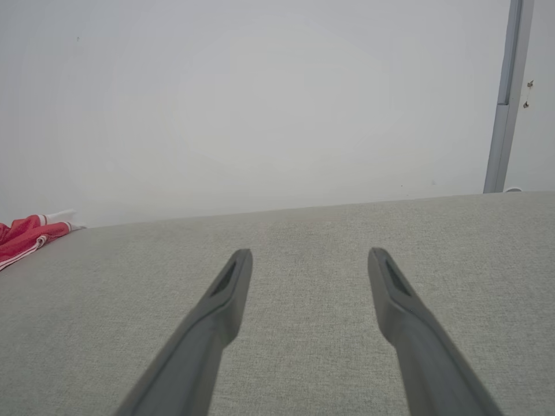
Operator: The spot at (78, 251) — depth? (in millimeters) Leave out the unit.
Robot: 501
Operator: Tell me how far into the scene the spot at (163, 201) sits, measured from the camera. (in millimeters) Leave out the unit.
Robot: 709
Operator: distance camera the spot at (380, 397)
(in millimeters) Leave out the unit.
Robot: 195
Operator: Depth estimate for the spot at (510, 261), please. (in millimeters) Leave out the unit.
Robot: 273
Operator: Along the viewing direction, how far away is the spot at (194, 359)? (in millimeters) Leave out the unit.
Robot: 68
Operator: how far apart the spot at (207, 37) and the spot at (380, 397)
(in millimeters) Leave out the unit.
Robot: 590
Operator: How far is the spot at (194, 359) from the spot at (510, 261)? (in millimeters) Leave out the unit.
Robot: 332
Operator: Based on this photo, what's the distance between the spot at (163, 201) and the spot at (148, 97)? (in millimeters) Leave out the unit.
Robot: 238
